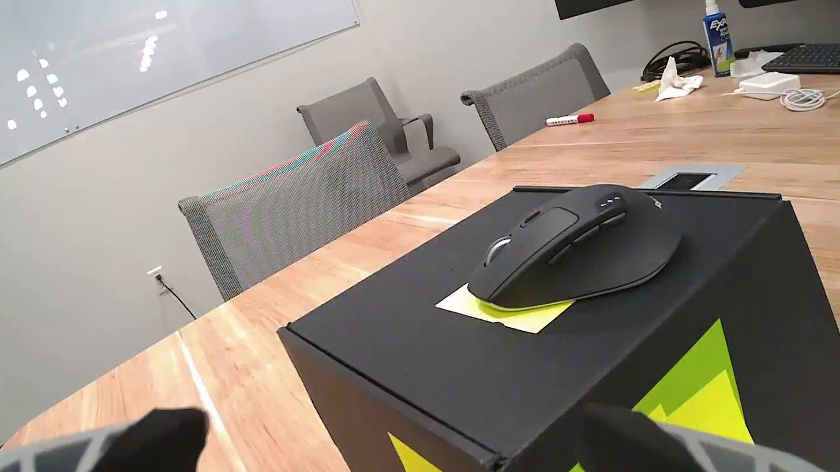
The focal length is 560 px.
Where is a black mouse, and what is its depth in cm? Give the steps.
Position in the image: (603, 237)
Edges: (480, 264), (669, 224)
Apparent span = sqrt((669 - 480)**2 + (264 - 224)**2) = 193 px
Actual span ~ 9.3 cm
Depth = focal length * actual span / apparent span = 560 * 9.3 / 193 = 27.0 cm
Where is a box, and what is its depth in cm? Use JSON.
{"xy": [449, 411], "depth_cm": 22.2}
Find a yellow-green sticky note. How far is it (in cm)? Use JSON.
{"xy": [531, 320], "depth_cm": 26.0}
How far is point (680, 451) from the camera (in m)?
0.081
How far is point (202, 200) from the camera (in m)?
1.086
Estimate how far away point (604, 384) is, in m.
0.207
